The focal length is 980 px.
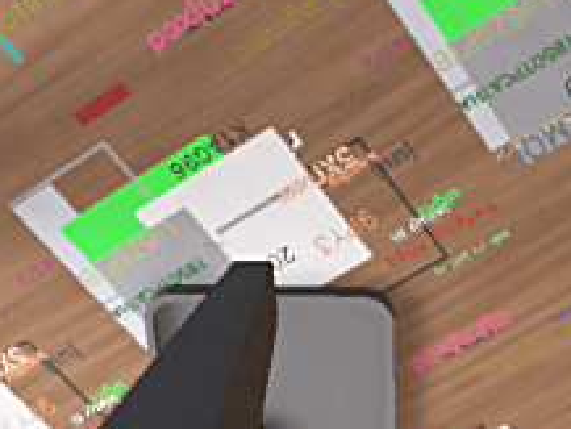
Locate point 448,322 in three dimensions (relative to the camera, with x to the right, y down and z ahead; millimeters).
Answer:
(90, 60, 533)

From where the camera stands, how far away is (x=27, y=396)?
0.59 meters

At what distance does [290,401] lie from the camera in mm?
568

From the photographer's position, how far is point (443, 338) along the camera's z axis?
0.54 m

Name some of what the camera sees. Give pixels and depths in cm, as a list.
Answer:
- tray (319, 425): 57.4 cm

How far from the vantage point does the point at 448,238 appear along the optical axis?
50.8cm

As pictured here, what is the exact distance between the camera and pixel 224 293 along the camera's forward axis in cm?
13.9

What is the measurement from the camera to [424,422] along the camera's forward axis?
568mm

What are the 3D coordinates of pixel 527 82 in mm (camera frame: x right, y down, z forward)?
(117, -64, 461)

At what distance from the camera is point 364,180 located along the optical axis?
1.635 ft

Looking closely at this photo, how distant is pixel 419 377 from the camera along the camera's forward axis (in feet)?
1.81
